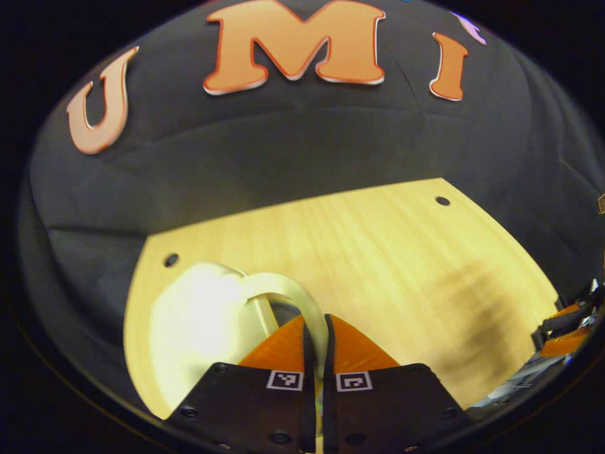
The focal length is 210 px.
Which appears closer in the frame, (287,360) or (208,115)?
(287,360)

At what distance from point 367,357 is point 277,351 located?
0.045 meters

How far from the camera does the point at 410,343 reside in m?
0.185

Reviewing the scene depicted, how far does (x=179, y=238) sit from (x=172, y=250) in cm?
4.1

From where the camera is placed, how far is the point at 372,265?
0.288 metres

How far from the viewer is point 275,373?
0.195ft

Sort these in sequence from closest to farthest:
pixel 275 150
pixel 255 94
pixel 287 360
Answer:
pixel 287 360
pixel 255 94
pixel 275 150

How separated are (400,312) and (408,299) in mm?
25

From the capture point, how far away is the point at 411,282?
0.251 metres

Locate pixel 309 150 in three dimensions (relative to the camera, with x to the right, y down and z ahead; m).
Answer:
(0.012, -0.177, 0.383)

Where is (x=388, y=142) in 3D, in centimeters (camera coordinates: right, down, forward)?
(19.9, -22.8, 40.7)

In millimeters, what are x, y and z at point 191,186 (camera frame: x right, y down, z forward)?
(-247, -102, 390)

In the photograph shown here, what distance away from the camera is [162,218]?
43.1cm

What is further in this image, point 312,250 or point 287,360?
point 312,250

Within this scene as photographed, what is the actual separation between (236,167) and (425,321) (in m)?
0.452

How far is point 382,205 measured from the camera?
15.05 inches

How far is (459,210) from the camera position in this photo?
0.319 meters

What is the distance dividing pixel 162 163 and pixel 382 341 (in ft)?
1.683

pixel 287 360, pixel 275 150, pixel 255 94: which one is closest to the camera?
pixel 287 360

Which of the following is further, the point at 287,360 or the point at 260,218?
the point at 260,218

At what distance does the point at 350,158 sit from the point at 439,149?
0.991 ft

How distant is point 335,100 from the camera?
0.312m

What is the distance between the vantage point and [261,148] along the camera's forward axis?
1.207ft
